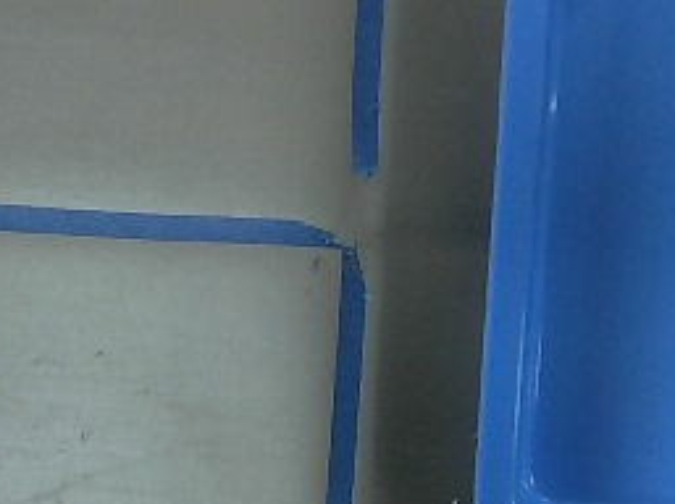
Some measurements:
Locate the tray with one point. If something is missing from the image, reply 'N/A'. column 555, row 187
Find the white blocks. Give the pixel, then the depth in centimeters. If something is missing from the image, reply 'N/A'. N/A
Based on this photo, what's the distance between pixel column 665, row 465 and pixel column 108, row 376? 21.9 centimetres
